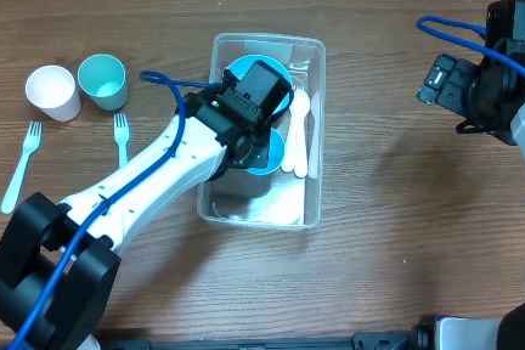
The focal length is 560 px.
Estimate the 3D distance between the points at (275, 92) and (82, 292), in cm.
33.8
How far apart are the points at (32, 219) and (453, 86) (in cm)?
53.4
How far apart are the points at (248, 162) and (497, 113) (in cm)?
31.3
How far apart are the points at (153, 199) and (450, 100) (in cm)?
42.4
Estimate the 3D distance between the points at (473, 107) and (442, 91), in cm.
5.3
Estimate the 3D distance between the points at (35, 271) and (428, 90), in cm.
53.5
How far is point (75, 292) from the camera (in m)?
0.43
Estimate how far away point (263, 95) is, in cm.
64.2
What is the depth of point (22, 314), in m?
0.45
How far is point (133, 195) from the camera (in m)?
0.48
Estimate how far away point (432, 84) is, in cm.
73.1
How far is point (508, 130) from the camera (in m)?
0.70
